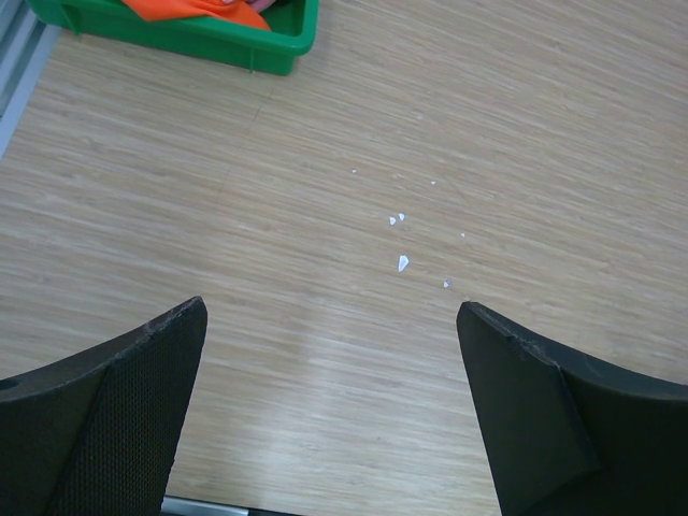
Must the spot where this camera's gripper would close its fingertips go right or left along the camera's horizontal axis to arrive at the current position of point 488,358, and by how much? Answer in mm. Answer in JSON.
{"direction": "right", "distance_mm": 45}

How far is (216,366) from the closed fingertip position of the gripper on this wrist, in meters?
0.22

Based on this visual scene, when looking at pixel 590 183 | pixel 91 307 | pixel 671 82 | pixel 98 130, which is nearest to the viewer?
pixel 91 307

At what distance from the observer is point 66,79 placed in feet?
1.17

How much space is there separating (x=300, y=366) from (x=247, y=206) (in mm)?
144

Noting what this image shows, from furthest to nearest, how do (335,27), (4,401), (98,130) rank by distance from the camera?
(335,27), (98,130), (4,401)

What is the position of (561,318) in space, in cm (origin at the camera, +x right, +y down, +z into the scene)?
(21.7, 5.8, 42.0)

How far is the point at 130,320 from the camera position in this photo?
0.33 metres

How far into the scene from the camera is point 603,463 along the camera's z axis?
2.82 inches

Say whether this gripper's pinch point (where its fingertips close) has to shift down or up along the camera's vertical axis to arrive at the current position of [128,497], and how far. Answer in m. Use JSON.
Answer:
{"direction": "down", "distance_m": 0.035}

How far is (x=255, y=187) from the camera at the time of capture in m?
0.38

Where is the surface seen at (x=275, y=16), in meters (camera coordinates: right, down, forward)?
(-0.068, -0.238, 0.409)

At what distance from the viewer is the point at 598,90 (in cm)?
49.5

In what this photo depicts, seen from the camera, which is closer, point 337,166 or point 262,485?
point 262,485

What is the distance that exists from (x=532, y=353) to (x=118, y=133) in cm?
37.4

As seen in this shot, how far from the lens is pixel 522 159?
44.9 cm

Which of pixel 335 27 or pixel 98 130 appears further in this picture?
pixel 335 27

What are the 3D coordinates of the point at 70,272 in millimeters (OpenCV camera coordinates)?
(-215, 9, 327)

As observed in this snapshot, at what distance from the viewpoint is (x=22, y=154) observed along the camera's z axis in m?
0.34

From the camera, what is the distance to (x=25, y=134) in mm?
340

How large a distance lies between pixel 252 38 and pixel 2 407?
0.35 m

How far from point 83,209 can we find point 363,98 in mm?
272

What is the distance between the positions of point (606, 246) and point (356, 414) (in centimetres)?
32.3

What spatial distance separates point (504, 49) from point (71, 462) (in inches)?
21.19

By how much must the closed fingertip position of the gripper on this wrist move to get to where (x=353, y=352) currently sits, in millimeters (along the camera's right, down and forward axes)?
(10, 61, 216)

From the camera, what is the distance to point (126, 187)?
1.147ft

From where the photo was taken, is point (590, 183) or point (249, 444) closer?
point (249, 444)
